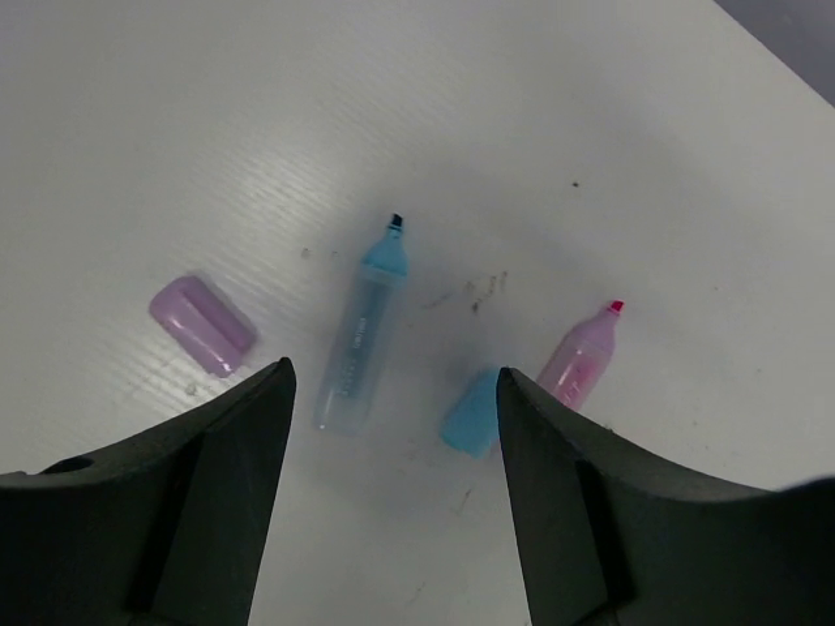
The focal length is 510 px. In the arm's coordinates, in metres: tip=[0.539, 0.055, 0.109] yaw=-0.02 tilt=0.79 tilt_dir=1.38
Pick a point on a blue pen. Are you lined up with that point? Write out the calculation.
Blue pen: at (363, 342)
Where the gripper would land if lowered straight down: (371, 333)
Gap right in the image ≈ -0.003 m
Gap up in the image ≈ -0.004 m
Image right, in the arm's axes = (cos(yaw), sin(yaw)) = (cos(-0.02), sin(-0.02)) = (1.000, -0.020)
Image up, in the arm's axes = (-sin(yaw), cos(yaw)) = (0.020, 1.000)
Move = gap right × image right + gap up × image up = -0.003 × (1.000, -0.020) + (-0.004) × (0.020, 1.000) = (-0.003, -0.004) m
Target = tip + move = (0.539, 0.055) + (-0.003, -0.004) = (0.536, 0.051) m
Length of the move = √((-0.003)² + (-0.004)²) = 0.005 m
Lined up (within 0.02 m)? 0.005 < 0.02, so yes
